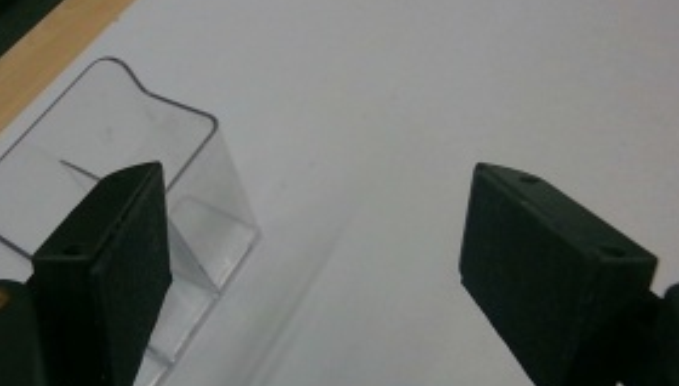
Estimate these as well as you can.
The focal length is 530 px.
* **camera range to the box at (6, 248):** 19.9cm
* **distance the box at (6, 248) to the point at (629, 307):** 21.4cm
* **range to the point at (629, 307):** 7.9cm
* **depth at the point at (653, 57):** 32.4cm
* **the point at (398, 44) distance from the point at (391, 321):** 19.0cm
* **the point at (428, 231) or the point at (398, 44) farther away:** the point at (398, 44)
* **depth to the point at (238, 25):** 38.8cm
